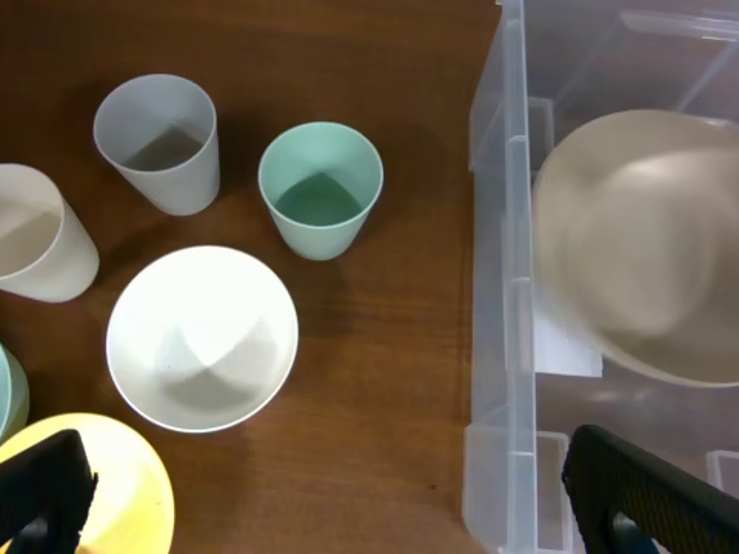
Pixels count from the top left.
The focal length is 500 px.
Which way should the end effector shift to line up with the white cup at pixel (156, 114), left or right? Left.
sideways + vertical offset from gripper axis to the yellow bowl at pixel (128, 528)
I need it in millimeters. 131mm to the left / 212mm down.
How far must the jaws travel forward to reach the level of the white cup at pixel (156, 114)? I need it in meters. 0.303m.
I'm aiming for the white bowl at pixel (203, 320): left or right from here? Left.
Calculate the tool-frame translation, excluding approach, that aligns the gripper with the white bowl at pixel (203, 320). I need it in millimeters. 94mm to the left / 115mm down.
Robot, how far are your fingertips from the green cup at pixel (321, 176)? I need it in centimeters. 30.2cm.
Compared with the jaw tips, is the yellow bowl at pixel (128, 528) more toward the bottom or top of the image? Bottom.
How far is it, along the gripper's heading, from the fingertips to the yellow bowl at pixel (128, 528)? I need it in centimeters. 14.4cm.
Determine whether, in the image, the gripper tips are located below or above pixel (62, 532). Above.
